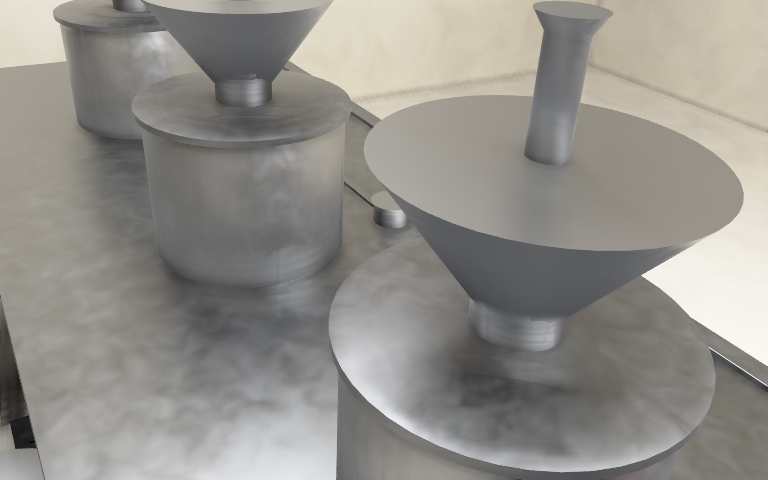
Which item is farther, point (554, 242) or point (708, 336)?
point (708, 336)

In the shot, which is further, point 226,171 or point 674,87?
point 674,87

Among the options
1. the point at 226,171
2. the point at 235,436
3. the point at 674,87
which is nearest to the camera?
the point at 235,436

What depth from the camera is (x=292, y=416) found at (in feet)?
3.55

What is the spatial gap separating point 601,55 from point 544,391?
5.58 m

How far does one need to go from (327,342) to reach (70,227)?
0.69 metres

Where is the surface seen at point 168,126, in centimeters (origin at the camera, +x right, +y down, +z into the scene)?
(-38.1, -20.0, 123.8)

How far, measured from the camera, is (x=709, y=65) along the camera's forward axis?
496.4 centimetres

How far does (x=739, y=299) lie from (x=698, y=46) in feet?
8.92

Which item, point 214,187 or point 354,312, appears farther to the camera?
point 214,187

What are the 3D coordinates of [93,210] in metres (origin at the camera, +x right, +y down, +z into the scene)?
(-0.668, -0.068, 1.612)

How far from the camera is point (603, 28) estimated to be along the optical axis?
5684mm

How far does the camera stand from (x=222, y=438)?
3.405 ft

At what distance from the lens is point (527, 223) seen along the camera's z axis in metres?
0.57

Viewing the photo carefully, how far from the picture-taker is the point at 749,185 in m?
3.96

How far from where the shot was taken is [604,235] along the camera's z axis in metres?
0.56

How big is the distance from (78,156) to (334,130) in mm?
887

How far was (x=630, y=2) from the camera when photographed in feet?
17.74

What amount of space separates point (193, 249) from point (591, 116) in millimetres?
833

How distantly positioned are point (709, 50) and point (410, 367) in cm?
501.1

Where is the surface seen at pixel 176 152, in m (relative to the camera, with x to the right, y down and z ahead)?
(-0.371, -0.156, 1.254)

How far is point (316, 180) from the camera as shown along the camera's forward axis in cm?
133.6

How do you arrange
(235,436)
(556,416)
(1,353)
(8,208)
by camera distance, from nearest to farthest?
(556,416), (235,436), (8,208), (1,353)
